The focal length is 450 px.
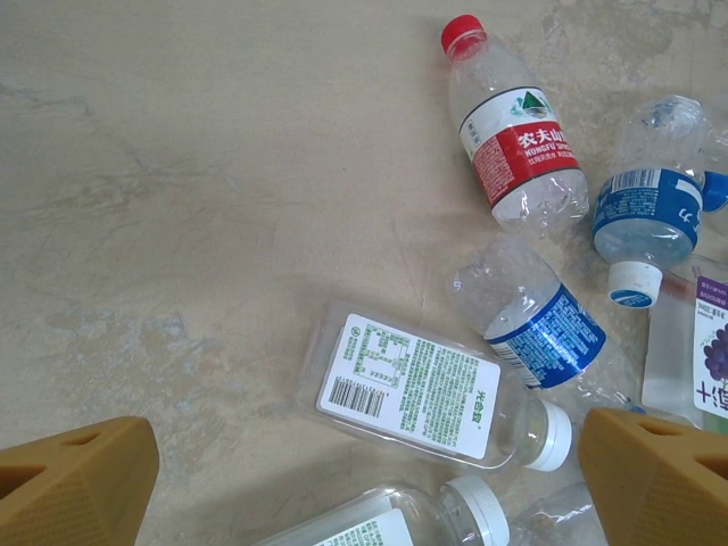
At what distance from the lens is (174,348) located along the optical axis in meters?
0.256

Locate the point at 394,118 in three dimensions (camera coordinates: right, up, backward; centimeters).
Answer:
(2.6, 11.5, -33.7)

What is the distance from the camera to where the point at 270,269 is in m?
0.282

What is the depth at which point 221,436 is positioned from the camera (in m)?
0.247

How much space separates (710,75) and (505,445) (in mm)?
442

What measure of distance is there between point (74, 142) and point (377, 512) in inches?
11.15

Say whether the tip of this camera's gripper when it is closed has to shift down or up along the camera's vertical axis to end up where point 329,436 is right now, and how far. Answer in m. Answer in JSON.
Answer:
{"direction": "down", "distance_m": 0.063}

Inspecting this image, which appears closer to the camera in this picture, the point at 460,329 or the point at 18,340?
the point at 18,340

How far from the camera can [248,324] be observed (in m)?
0.269

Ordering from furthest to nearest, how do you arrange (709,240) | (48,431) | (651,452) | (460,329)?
1. (709,240)
2. (460,329)
3. (48,431)
4. (651,452)

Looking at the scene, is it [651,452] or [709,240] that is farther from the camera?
[709,240]

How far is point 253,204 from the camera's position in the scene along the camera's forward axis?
0.959 feet

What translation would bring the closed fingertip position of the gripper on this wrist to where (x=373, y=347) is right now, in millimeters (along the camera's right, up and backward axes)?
(7, -7, -145)

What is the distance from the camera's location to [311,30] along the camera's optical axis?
13.60 inches

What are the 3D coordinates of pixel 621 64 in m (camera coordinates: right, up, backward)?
(0.248, 0.194, -0.414)

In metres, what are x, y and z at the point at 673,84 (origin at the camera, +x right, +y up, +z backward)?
(0.302, 0.178, -0.421)

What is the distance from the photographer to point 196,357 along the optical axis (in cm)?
25.7

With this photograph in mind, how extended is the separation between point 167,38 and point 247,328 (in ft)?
0.719

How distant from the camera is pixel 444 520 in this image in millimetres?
246

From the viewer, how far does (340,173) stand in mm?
313

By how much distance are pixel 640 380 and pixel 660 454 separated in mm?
297

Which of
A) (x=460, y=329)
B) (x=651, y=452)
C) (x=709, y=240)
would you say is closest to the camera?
(x=651, y=452)

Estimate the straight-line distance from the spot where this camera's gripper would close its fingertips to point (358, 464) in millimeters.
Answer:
183

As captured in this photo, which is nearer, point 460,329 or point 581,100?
point 460,329

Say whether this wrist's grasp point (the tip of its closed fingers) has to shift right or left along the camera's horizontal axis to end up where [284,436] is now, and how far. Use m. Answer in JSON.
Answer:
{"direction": "left", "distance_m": 0.044}

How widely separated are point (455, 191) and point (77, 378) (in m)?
0.270

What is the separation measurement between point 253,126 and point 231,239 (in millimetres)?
85
